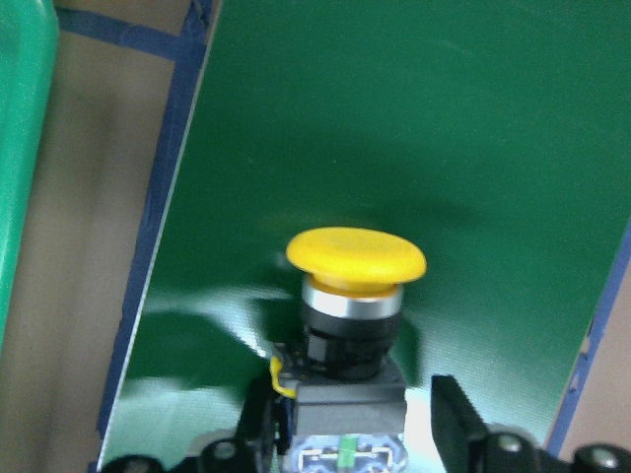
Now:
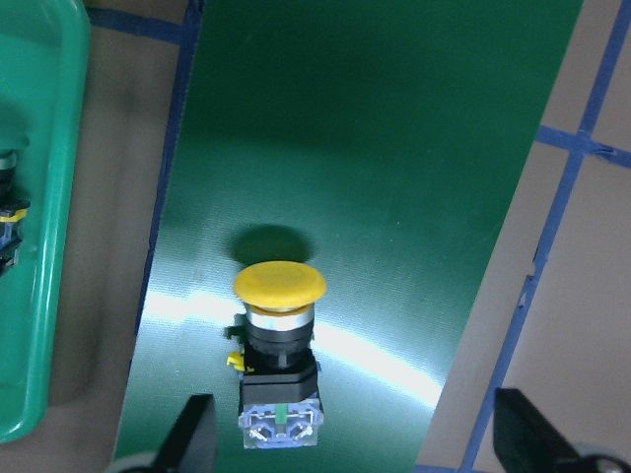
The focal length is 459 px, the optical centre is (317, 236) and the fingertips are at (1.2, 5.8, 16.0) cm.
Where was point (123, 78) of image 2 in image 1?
[99, 98]
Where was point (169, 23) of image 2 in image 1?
[162, 32]
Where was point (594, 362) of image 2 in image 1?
out of view
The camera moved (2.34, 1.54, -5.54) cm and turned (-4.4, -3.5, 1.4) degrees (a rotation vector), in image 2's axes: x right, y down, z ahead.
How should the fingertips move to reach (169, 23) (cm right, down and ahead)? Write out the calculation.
In image 1: (162, 32)
Lens distortion: small
With the camera's turn undone = (162, 32) rotated by (4.4, 3.5, -1.4) degrees = (182, -4)
Shift in y = -4 - 23 = -27 px
Pixels from centre = -4 - 236 = -240 px
Depth = (focal length * move down - pixels from centre * move ahead) / shift = (459 * 1.54 - (-240) * (-5.54)) / (-27) = (706.86 - 1329.6) / (-27) = -622.74 / (-27) = 23.1 cm
Right of the camera = (x - centre x) * depth / focal length = (169 - 317) * 23.1 / 459 = -7.4 cm
Down from the camera = (y - centre y) * depth / focal length = (23 - 236) * 23.1 / 459 = -10.7 cm
Offset = (right, down, depth) - fingertips = (-7.4, -10.7, 23.1) - (1.2, 5.8, 16.0) = (-8.6, -16.5, 7.1) cm
Would the fingertips close on that exact spot? no
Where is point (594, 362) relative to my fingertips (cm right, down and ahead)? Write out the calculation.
In image 1: out of view, so can't triangulate
Depth by eye: about 32.7 cm
Right of the camera = (x - centre x) * depth / focal length = (594 - 317) * 32.7 / 459 = 19.7 cm
Down from the camera = (y - centre y) * depth / focal length = (362 - 236) * 32.7 / 459 = 9.0 cm
Offset = (right, down, depth) - fingertips = (19.7, 9.0, 32.7) - (1.2, 5.8, 16.0) = (18.5, 3.2, 16.7) cm
Would the fingertips close on that exact spot? no
